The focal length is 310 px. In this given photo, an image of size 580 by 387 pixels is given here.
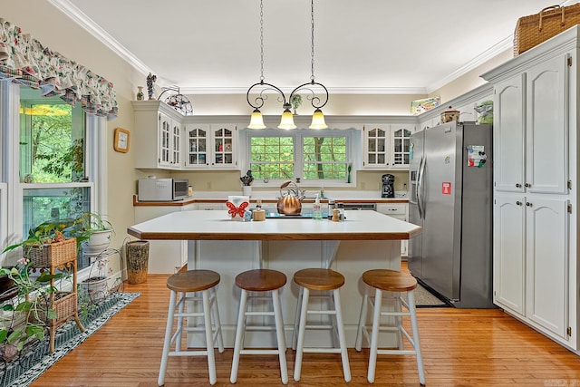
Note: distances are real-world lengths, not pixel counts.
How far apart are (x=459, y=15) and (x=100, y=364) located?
150 inches

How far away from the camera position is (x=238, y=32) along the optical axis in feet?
9.87

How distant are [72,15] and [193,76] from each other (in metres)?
1.72

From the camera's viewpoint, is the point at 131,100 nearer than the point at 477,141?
No

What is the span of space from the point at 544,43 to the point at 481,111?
0.78 metres

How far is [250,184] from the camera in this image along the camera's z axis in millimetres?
4844

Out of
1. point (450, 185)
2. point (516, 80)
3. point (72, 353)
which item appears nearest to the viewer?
point (72, 353)

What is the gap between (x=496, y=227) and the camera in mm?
2695

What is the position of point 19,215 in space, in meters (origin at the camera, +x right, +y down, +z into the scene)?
(-1.94, 0.16, 2.21)

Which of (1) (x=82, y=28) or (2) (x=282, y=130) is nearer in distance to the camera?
(1) (x=82, y=28)

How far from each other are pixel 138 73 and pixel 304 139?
8.32 feet

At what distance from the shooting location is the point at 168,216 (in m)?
2.32

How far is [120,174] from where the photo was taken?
352cm

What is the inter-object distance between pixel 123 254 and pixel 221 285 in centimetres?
210

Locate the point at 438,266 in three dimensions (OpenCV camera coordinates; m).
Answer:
(1.49, 0.74, 3.11)

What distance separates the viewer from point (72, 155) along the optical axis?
9.34ft

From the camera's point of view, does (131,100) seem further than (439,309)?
Yes

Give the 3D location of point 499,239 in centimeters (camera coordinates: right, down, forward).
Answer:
(180, 40, 264)

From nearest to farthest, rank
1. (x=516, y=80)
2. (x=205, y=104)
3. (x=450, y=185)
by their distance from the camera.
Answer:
(x=516, y=80), (x=450, y=185), (x=205, y=104)

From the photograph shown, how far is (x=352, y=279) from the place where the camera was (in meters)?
2.07

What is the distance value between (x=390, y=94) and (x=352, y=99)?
0.59m

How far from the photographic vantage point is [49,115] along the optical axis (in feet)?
8.29

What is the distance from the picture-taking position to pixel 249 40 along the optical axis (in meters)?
3.18
